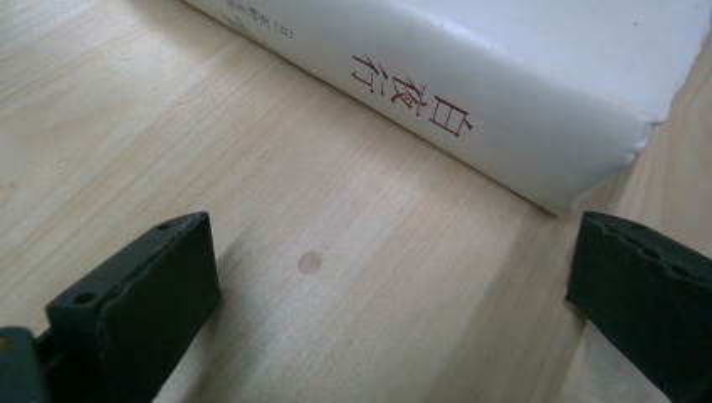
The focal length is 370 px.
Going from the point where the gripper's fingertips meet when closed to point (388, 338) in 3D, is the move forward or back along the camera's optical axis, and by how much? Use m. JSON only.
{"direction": "back", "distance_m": 0.022}

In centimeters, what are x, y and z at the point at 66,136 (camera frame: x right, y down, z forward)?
(-9.5, -2.1, 11.8)

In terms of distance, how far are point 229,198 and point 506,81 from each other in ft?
0.27

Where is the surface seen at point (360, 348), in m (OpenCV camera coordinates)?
(0.001, 0.037, 0.091)

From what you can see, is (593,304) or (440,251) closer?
(593,304)

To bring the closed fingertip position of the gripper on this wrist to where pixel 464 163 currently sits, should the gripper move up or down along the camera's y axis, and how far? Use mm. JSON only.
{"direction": "up", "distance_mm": 20}

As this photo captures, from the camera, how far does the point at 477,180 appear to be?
11.3 centimetres

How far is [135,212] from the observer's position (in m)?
0.11

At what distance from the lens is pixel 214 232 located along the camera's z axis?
4.09 inches

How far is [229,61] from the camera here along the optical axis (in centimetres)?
13.5

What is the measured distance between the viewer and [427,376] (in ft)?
0.29

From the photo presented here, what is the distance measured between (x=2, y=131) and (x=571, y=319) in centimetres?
18.2

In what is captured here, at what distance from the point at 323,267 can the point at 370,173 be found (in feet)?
0.11

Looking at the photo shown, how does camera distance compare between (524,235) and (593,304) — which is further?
(524,235)

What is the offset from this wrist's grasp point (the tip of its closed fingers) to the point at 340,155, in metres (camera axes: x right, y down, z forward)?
(-0.015, -0.022, 0.003)

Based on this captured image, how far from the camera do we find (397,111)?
0.11 m

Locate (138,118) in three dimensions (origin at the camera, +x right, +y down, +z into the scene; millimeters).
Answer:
(-73, -28, 122)

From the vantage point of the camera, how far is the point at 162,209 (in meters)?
0.11

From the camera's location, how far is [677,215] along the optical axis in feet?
0.36

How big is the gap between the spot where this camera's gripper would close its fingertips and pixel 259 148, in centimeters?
4.8

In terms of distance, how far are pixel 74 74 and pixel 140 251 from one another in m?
0.10

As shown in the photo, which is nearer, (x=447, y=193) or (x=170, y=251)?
(x=170, y=251)

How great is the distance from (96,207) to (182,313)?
59mm

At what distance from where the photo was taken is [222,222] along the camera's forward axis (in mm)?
105

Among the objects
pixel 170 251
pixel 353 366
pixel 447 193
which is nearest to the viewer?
pixel 170 251

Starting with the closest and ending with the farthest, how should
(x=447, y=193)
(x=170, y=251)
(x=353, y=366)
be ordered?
(x=170, y=251)
(x=353, y=366)
(x=447, y=193)
